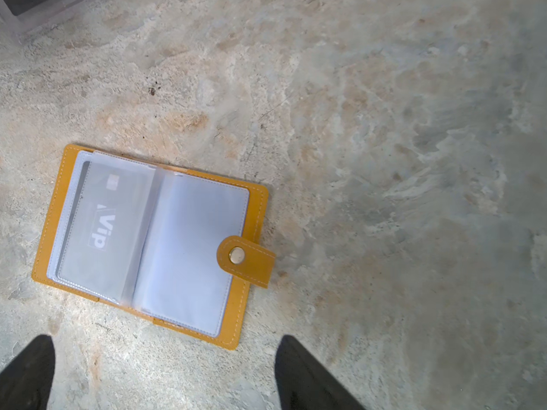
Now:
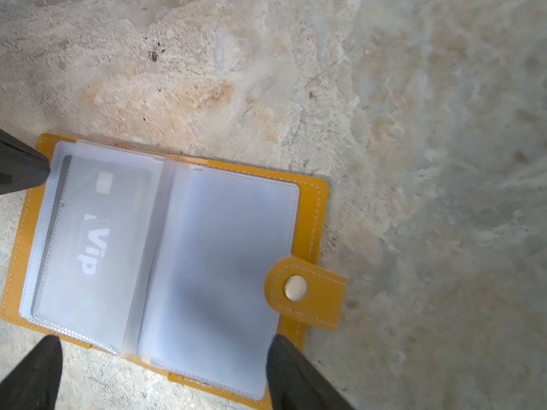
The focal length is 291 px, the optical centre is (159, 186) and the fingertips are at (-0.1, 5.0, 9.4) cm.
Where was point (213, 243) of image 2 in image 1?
[188, 227]
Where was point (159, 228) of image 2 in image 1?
[150, 216]
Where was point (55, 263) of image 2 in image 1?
[74, 239]
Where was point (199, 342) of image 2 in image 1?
[176, 297]
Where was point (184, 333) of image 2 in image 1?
[166, 291]
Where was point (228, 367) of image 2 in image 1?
[196, 314]
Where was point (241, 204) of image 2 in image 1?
[209, 201]
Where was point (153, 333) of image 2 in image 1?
[143, 291]
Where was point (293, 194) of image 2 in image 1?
[245, 195]
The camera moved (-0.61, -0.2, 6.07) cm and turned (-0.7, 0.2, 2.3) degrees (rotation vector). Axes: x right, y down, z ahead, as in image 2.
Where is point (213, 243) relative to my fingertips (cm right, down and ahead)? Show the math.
Same point in image 1: (188, 227)
Lens distortion: small
Without the rotation = (188, 227) rotated by (0.7, -0.2, -2.3) degrees = (188, 222)
Shift in x = 188 - 213 = -25 px
Pixels from centre = 188 - 159 = 29 px
Depth = (focal length * move right - pixels from centre * move ahead) / shift = (291 * (-0.61) - 29 * 6.07) / (-25) = (-177.51 - 176.03) / (-25) = -353.54 / (-25) = 14.1 cm
Right of the camera ~ 2.6 cm
Down from the camera ~ 2.6 cm
From the fingertips = (right, down, depth) - fingertips = (2.6, 2.6, 14.1) - (-0.1, 5.0, 9.4) = (2.7, -2.4, 4.7) cm
Would closing now pinch that exact spot? no
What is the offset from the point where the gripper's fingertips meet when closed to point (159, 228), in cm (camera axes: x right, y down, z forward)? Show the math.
Same point in image 1: (150, 216)
Lens distortion: small
Without the rotation = (150, 216) rotated by (0.7, -0.2, -2.3) degrees = (150, 213)
Shift in y = 213 - 228 = -15 px
Pixels from centre = 213 - 186 = 27 px
Depth = (focal length * move down - pixels from centre * move ahead) / shift = (291 * (-0.2) - 27 * 6.07) / (-15) = (-58.2 - 163.89) / (-15) = -222.09 / (-15) = 14.8 cm
Right of the camera = (x - centre x) * depth / focal length = (159 - 159) * 14.8 / 291 = 0.0 cm
Down from the camera = (y - centre y) * depth / focal length = (228 - 186) * 14.8 / 291 = 2.1 cm
From the fingertips = (right, down, depth) - fingertips = (0.0, 2.1, 14.8) - (-0.1, 5.0, 9.4) = (0.1, -2.9, 5.4) cm
Would closing now pinch that exact spot? no
